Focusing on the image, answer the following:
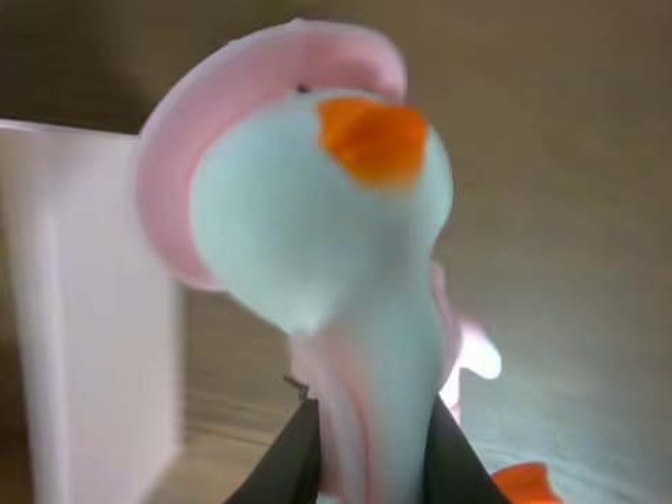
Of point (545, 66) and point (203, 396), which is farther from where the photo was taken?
point (203, 396)

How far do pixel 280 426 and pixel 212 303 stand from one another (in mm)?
84

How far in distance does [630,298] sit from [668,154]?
0.076 m

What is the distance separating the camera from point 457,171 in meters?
0.231

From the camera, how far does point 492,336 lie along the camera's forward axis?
9.65 inches

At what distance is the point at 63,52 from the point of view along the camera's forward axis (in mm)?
244

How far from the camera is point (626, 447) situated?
248 mm

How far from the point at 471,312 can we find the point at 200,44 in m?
0.200

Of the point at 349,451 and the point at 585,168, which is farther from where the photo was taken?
the point at 585,168

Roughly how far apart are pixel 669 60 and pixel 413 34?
0.408 ft

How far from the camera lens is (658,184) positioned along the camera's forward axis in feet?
0.721

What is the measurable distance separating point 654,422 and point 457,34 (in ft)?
0.773

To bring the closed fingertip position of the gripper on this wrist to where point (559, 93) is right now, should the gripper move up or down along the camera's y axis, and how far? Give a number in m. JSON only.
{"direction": "up", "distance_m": 0.113}

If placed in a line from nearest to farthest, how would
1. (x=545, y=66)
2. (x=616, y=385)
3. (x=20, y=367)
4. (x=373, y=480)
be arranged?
1. (x=373, y=480)
2. (x=545, y=66)
3. (x=616, y=385)
4. (x=20, y=367)

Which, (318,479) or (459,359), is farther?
(459,359)

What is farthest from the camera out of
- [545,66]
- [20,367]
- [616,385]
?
[20,367]

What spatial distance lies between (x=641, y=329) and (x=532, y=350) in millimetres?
59

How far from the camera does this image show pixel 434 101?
0.741 feet

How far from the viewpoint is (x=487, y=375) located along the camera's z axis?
250 millimetres

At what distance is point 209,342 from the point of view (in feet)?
0.872

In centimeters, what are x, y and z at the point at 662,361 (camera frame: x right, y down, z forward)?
(17.8, 6.0, 23.7)

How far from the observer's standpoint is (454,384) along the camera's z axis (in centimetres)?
25.3

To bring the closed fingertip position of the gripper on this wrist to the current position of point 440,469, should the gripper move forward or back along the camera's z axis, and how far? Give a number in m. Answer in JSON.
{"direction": "back", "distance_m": 0.030}

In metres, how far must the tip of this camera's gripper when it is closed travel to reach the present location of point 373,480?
0.022

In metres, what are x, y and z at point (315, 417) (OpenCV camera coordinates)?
(-0.003, 0.030, 0.081)

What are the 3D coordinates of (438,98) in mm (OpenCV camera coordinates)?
(52, -77, 225)

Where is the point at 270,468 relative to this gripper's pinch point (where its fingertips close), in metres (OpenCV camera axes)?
(-0.014, -0.004, -0.030)
